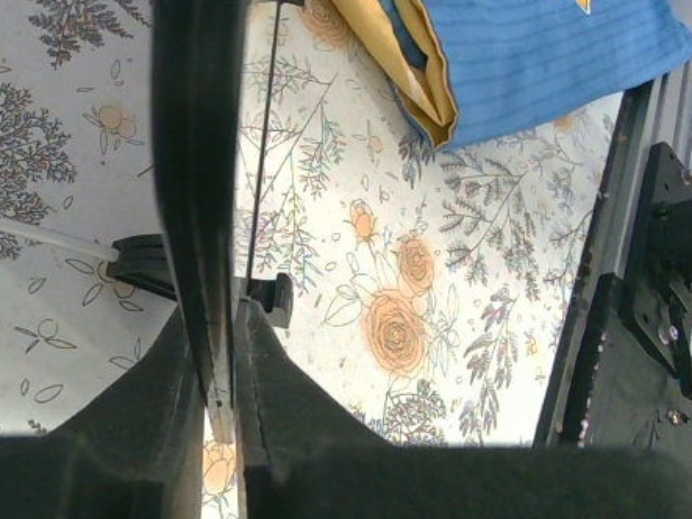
the surface at column 374, row 235 to the surface at column 570, row 178 dist - 21.4 centimeters.
the surface at column 666, row 111 → the surface at column 406, row 110 length - 36.3 centimeters.
depth to the surface at column 374, row 235 - 33.3 centimeters.
line length the surface at column 281, row 96 to the surface at column 71, row 164 - 11.7 centimeters.
the surface at column 570, row 178 rearward offset from the surface at column 406, row 110 - 12.0 centimeters.
the surface at column 533, row 365 range from camera - 39.7 centimeters.
depth to the surface at column 666, row 111 - 63.4 centimeters.
